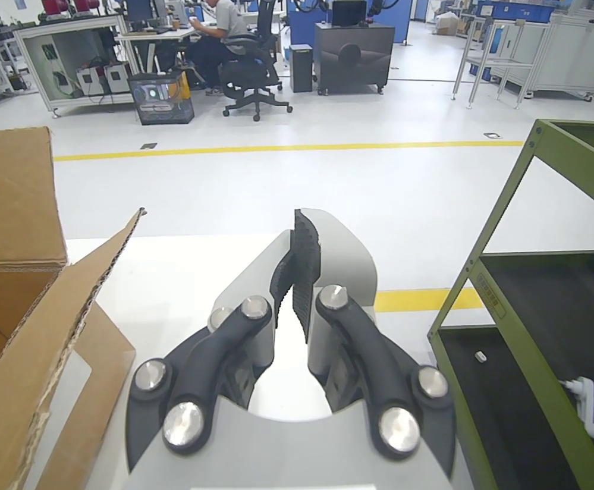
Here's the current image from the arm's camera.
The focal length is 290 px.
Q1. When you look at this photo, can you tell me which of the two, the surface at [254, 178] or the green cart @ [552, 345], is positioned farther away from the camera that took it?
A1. The surface at [254, 178]

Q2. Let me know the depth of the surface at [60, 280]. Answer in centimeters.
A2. Approx. 22 cm

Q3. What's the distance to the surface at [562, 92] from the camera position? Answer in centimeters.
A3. Approx. 313 cm

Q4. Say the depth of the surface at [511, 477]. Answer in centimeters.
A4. Approx. 61 cm

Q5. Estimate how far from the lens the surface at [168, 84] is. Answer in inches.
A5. Approx. 97 in

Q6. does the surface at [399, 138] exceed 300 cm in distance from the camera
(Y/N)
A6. N

